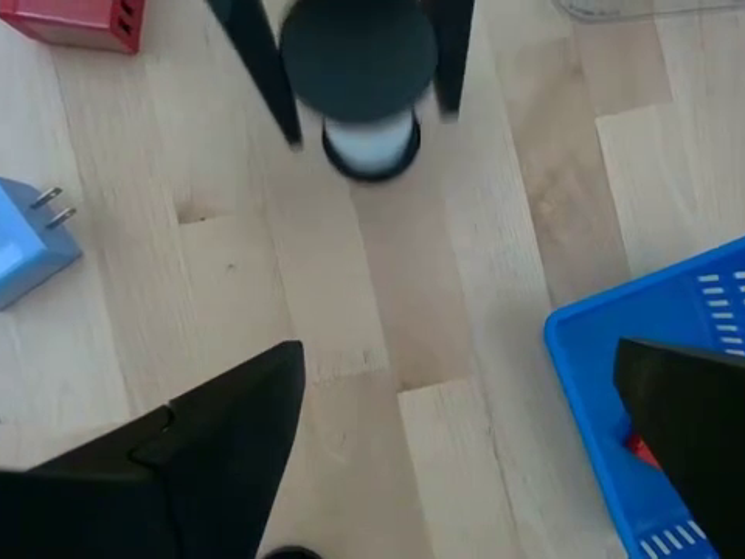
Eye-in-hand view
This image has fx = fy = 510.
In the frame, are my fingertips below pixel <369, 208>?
Yes.
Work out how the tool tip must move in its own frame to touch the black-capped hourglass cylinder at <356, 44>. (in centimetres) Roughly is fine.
Shift 3cm to the left, 7cm up and 7cm forward.
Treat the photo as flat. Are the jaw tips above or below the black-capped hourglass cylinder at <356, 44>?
The jaw tips appear below the black-capped hourglass cylinder at <356, 44> in the photo.
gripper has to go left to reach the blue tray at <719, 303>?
no
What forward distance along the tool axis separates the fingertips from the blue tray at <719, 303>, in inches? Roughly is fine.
The blue tray at <719, 303> is 6in ahead.
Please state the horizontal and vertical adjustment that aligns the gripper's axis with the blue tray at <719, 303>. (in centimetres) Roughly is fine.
The sideways and vertical offset from the gripper's axis to the blue tray at <719, 303> is 15cm to the right and 5cm down.
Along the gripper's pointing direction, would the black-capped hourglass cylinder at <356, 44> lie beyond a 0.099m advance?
no
